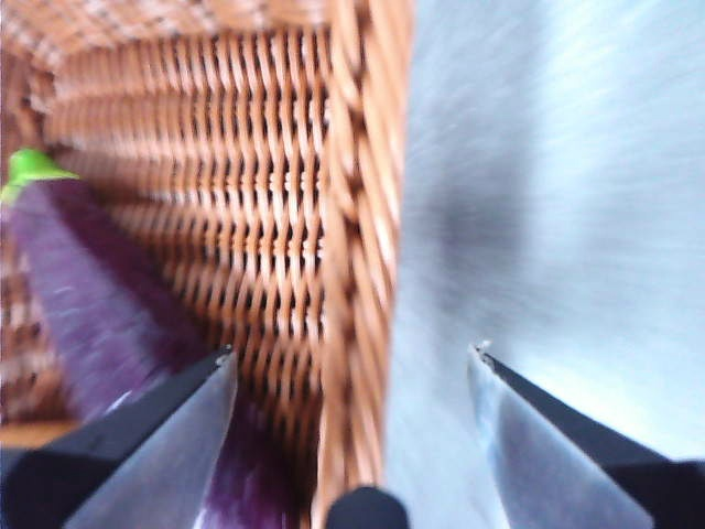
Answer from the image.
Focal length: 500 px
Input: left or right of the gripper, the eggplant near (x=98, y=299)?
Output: Left, I think.
